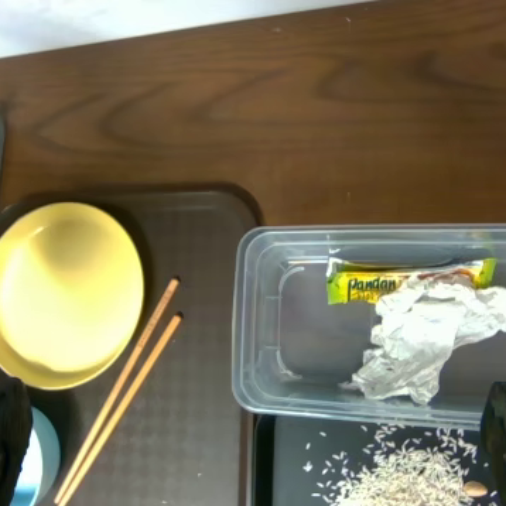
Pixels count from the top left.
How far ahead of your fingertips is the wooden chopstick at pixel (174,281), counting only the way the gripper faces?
Roughly 327 mm ahead of the tips.
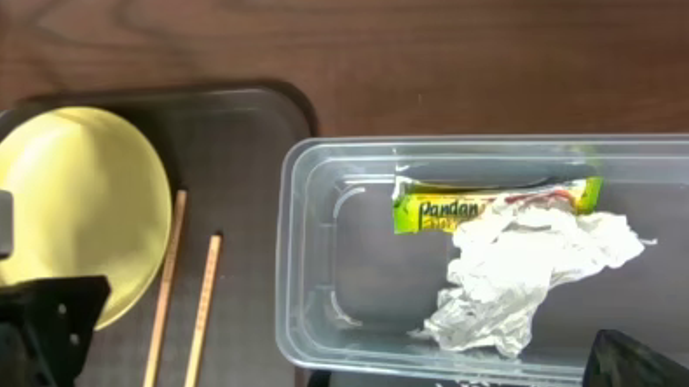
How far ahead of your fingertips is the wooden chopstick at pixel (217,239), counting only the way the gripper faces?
Roughly 311 mm ahead of the tips.
